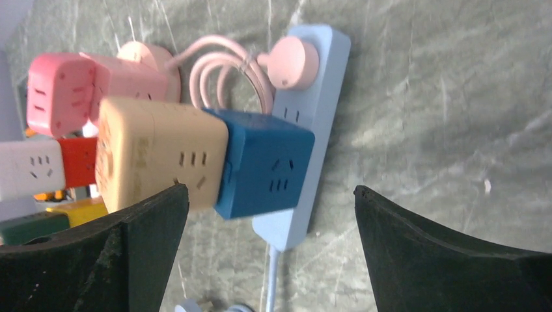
Query: What are the camera-frame x, y, z coordinates of the beige cube adapter, in centimeters? The axes are x right, y down, z forward.
Result: (-6.0, -0.8, 14.1)
